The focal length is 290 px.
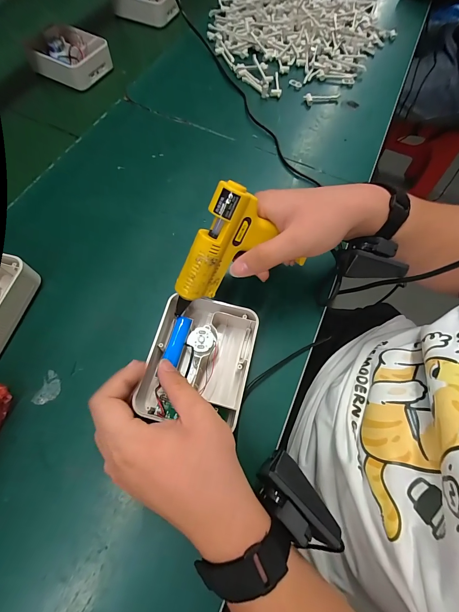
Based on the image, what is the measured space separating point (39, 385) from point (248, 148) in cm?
43.7

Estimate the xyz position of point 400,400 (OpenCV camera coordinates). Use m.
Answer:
(0.186, 0.103, 0.319)

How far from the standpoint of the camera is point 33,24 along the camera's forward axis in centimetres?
66.7

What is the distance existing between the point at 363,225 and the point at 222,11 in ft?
2.18

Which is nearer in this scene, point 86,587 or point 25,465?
point 86,587

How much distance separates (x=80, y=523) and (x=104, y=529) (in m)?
0.02

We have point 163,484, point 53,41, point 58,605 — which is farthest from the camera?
point 53,41

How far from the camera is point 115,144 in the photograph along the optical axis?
1.434ft

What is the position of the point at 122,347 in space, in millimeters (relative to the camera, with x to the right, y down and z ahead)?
(-123, 47, 328)

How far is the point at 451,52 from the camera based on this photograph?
874 mm

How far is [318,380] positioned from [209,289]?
0.769 ft

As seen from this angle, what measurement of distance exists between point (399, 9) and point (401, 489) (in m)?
0.95

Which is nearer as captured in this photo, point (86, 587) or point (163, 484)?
point (163, 484)

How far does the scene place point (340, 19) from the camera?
59.7 centimetres

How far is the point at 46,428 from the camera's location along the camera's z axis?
0.949 feet

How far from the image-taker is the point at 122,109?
1.554 ft

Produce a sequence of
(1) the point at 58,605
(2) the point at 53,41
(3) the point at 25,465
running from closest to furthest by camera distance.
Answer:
(1) the point at 58,605 → (3) the point at 25,465 → (2) the point at 53,41

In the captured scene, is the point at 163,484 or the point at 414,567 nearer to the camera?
the point at 163,484

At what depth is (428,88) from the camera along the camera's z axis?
826 mm

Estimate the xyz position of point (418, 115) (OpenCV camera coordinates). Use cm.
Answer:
(58.8, -59.5, 88.4)

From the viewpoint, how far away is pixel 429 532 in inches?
9.94

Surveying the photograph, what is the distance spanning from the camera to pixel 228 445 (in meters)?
0.23

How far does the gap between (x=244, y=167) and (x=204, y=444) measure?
0.40 metres
